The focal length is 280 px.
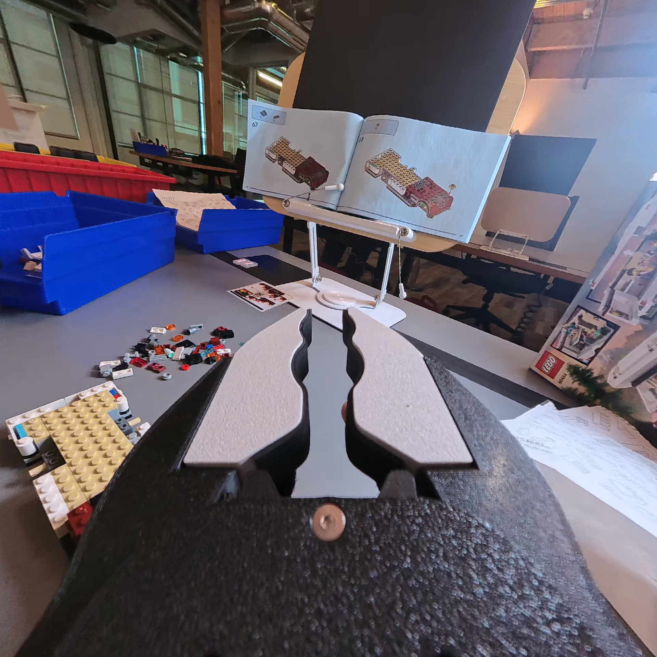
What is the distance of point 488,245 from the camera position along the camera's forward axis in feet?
5.131

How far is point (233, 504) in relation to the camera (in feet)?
0.170

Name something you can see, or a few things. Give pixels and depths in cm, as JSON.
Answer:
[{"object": "set box", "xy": [604, 320], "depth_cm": 33.8}, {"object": "open instruction booklet", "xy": [373, 170], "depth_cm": 37.3}]

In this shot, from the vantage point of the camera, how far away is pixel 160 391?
26.8 cm

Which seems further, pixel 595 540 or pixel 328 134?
pixel 328 134

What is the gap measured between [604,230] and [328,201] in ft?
18.128

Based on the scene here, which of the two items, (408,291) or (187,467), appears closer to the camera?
(187,467)

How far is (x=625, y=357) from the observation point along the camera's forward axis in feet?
1.049

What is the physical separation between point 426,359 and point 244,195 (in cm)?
446.9

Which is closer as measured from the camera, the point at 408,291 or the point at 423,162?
the point at 423,162

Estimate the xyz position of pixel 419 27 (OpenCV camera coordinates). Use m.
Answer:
(0.115, -0.382, 0.350)

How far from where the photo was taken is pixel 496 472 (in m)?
0.061

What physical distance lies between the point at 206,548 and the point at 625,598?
10.67 inches

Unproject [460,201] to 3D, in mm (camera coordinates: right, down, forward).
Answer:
(167, -161, 349)

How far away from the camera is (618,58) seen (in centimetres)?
376.2

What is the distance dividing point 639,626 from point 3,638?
0.336 meters

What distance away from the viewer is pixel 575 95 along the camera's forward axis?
13.696 feet

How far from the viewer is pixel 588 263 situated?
152.1 cm
